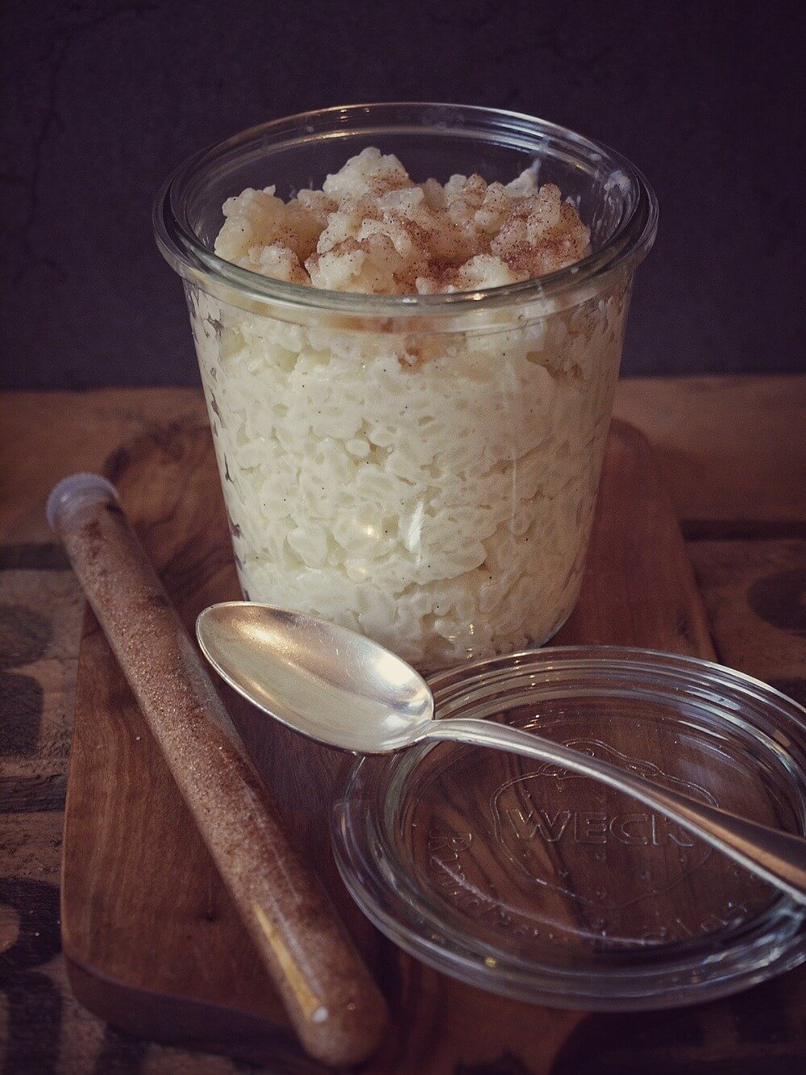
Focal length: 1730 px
Input: Distance of the clear glass jar at [413, 393] from the lens?
Output: 28.9 cm.
Input: Where along the depth axis is the spoon bowl at [316, 677], counting from the camera?
Output: That's 31.3 cm.
Input: Camera distance of the wooden cutting board?
Output: Somewhere near 28.9 cm.
Input: Depth of the spot at [317, 758] from the viewer?
Output: I'd say 31.3 cm.
Input: Order the spot at [94, 662] and the spot at [272, 852] by distance to the camera: which is closest?
Output: That would be the spot at [272, 852].
